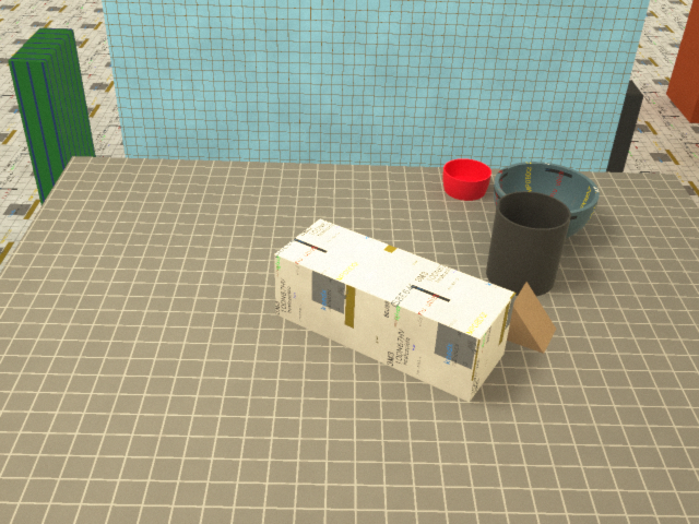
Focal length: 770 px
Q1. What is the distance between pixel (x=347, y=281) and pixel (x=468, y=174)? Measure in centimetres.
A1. roughly 36.9 centimeters

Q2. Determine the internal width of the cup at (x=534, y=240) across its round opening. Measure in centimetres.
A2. roughly 7.1 centimeters

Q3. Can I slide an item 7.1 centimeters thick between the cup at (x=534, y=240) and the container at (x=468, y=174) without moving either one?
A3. yes

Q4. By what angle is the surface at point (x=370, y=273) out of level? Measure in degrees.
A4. roughly 0 deg

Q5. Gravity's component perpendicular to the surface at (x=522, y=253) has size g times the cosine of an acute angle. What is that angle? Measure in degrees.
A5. roughly 90 deg

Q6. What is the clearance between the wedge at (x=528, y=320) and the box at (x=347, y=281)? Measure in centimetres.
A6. roughly 2.1 centimeters

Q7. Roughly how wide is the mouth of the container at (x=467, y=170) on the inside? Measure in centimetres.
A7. roughly 5.7 centimeters

